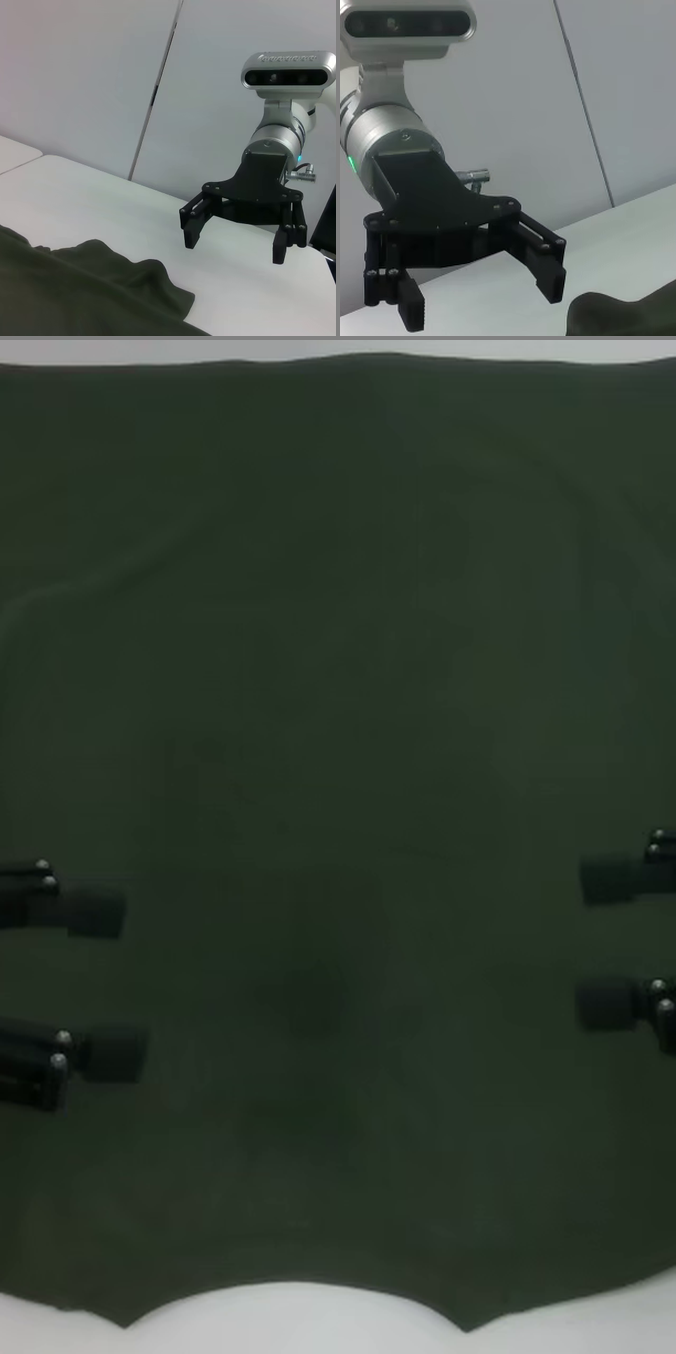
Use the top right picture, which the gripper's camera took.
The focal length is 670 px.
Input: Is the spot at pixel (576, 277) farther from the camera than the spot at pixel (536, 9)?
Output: no
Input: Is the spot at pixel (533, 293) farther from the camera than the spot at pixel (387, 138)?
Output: yes
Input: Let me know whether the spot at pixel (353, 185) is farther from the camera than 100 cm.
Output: no
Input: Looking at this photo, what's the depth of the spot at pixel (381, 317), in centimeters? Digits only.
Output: 77.3
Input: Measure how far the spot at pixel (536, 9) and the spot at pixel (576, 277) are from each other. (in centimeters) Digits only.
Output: 33.3
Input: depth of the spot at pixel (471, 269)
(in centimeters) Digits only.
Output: 82.4
